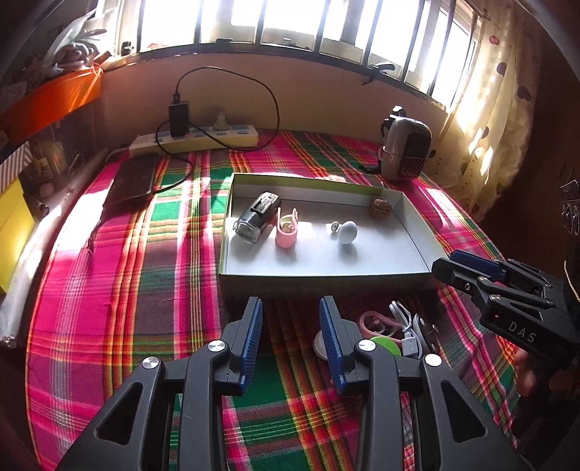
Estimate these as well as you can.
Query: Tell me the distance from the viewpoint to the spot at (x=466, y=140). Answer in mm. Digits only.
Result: 537
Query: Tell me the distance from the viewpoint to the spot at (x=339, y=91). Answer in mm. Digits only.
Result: 461
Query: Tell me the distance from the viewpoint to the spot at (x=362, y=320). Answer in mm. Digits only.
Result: 166
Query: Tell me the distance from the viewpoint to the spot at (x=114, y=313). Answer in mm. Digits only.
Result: 144
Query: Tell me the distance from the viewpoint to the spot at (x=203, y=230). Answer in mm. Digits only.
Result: 228
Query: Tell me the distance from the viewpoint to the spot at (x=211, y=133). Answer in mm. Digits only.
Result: 373
